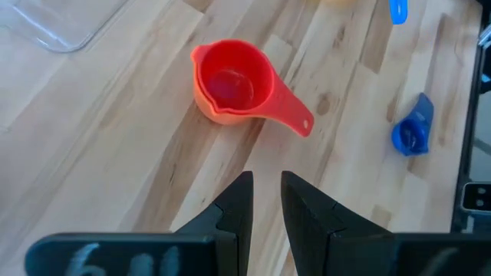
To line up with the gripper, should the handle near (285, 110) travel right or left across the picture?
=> Left
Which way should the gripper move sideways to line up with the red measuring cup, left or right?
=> Left
